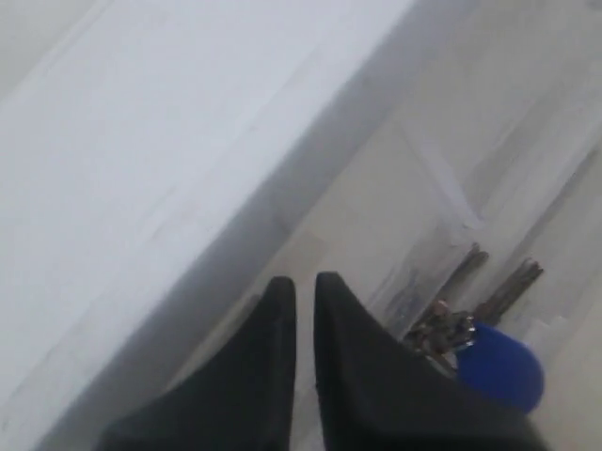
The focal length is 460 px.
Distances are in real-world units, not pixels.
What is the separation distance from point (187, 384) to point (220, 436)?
0.74 inches

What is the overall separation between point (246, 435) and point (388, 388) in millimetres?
23

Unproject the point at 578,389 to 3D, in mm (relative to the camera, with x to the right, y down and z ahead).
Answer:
(137, 91, 229)

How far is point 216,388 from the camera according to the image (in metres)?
0.065

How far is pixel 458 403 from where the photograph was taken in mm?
60

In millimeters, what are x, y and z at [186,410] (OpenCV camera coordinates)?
(-14, 26, 58)

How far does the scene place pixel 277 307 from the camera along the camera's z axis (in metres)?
0.096

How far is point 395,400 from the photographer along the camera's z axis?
0.061 meters

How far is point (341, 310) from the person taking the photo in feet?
0.310

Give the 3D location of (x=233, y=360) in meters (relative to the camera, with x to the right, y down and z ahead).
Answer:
(-0.011, 0.025, 0.075)

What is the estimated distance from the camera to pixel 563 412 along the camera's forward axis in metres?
0.226

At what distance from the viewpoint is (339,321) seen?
90mm

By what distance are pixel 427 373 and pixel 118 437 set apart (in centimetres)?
4.4

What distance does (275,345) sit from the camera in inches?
3.21

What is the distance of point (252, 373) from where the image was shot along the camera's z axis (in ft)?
0.231
